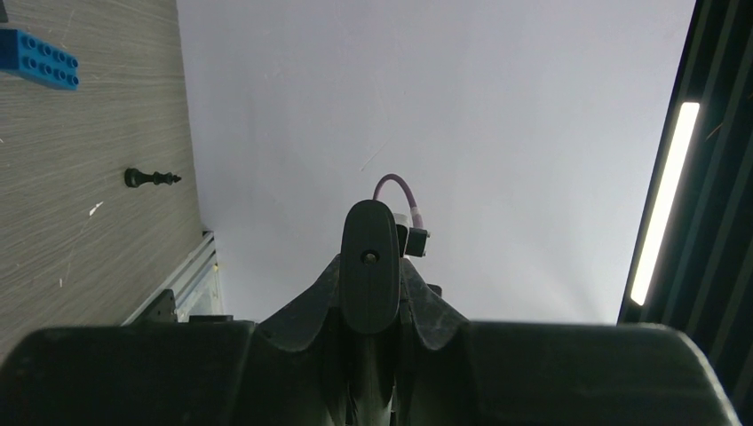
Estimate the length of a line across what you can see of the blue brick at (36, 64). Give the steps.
Physical size ≈ 3.4 cm
Edge pixels: (31, 80), (44, 43)
Size in pixels = √((44 − 31)² + (80 − 43)²) = 39 px
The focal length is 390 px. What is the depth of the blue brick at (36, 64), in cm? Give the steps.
Distance from the camera = focal length × physical size / size in pixels = 390 × 3.4 / 39 = 34.0 cm
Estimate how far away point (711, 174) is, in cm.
190.2
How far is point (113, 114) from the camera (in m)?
0.457
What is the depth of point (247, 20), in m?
0.652
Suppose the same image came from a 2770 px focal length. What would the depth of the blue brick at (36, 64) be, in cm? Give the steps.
Distance from the camera = focal length × physical size / size in pixels = 2770 × 3.4 / 39 = 241.5 cm
